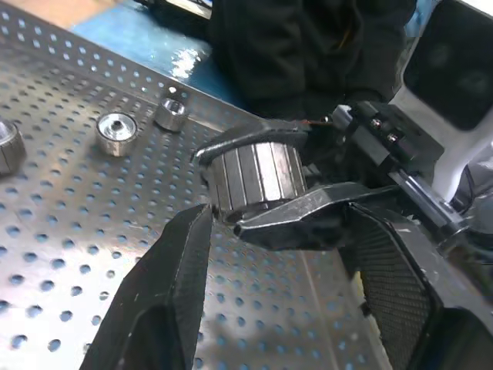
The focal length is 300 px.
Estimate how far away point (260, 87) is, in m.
0.46
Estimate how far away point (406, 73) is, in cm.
13.5
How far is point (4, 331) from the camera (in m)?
0.14
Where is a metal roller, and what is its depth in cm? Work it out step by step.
Location: (254, 177)
Opposite edges: (211, 194), (299, 159)
Size in pixels = sqrt((299 - 211)**2 + (194 - 159)**2) = 95 px
True size ~ 3.9 cm
Distance from the camera = focal length * true size / size in pixels = 300 * 3.9 / 95 = 12.3 cm
